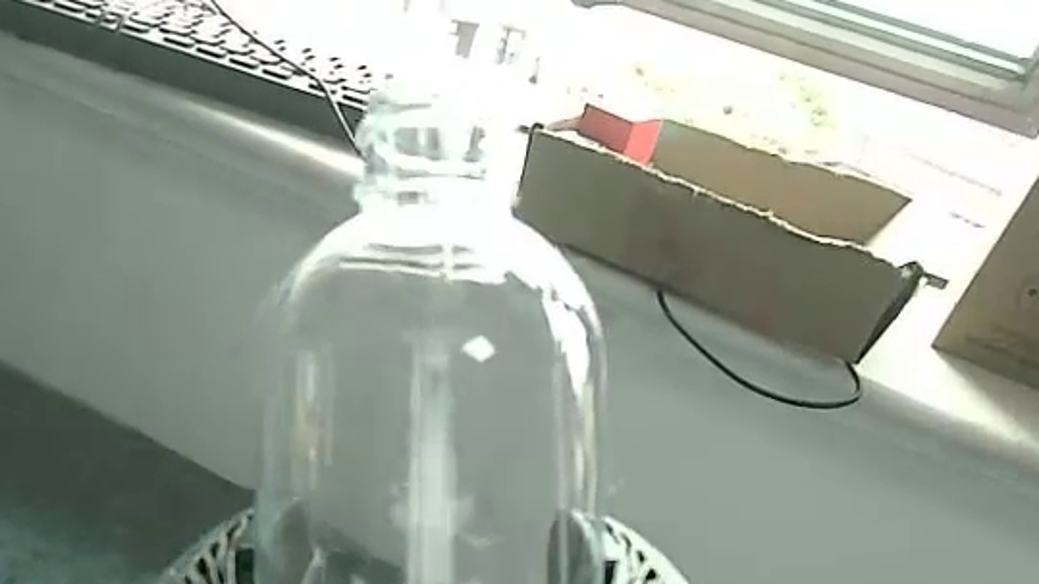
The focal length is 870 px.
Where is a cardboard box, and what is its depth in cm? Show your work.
Pixel: (750, 232)
Opposite edges: (524, 169), (915, 288)
Span in the image = sqrt((915 - 524)^2 + (288 - 169)^2) = 409 px
Real span ≈ 19.0 cm
Depth = focal length * real span / span in the image = 870 * 19.0 / 409 = 40.4 cm
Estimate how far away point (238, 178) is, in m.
0.554
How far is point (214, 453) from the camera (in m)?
0.658
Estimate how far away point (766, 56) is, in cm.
90.7
